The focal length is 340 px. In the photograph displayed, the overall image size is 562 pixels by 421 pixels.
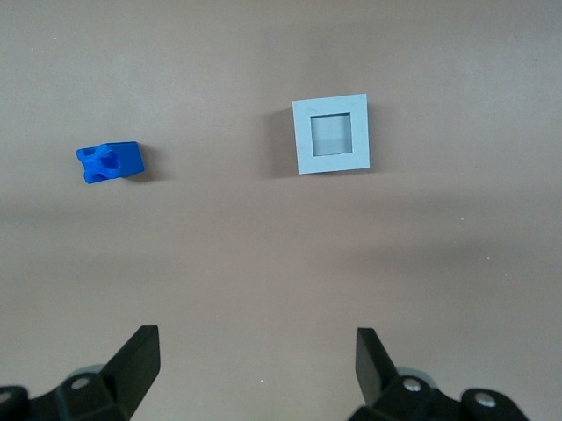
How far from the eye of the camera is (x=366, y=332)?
0.14m

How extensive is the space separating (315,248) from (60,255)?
41.4 centimetres

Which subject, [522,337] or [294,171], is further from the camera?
[522,337]

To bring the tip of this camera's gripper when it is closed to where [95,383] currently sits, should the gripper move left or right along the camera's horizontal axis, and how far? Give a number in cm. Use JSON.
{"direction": "left", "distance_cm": 4.6}

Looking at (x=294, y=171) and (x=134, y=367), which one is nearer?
(x=134, y=367)

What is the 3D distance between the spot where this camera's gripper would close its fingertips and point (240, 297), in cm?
41.4

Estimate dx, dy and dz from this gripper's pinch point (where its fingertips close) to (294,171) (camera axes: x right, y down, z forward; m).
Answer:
(0.024, -0.112, 0.350)

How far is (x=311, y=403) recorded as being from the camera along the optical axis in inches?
23.52

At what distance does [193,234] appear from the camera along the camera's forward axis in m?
0.53

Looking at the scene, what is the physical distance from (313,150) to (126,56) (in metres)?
0.30

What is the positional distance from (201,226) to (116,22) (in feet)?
1.02

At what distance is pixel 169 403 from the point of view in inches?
23.84

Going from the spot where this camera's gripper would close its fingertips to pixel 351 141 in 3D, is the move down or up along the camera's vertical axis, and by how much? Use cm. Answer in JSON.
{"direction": "up", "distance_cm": 14.0}

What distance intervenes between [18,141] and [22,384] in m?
0.43

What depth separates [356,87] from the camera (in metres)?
0.48

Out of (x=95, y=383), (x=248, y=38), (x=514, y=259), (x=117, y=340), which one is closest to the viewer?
(x=95, y=383)

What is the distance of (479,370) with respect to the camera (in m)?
0.57

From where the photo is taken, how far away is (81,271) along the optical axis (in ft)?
1.81

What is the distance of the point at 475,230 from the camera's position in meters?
0.52

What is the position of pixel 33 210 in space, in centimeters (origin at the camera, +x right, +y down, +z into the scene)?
(-39.7, 0.0, 52.9)

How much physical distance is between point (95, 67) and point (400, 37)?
431 millimetres

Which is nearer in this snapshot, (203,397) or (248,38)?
(248,38)

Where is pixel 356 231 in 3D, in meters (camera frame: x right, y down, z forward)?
(0.111, 0.031, 0.524)

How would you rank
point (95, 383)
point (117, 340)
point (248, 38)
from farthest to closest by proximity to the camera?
1. point (117, 340)
2. point (248, 38)
3. point (95, 383)

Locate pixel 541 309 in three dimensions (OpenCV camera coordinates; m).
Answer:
(0.416, 0.160, 0.544)

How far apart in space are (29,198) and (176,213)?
0.764 feet

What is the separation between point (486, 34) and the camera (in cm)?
45.6
